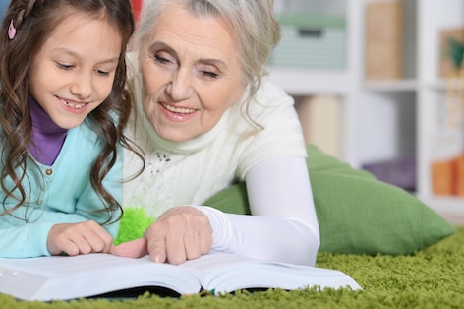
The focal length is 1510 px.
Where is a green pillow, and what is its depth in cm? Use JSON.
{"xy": [356, 211], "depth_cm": 241.2}
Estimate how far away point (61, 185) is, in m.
2.108
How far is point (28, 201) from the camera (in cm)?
209.0
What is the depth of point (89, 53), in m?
2.024
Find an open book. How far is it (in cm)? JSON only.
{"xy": [137, 276], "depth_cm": 179.1}
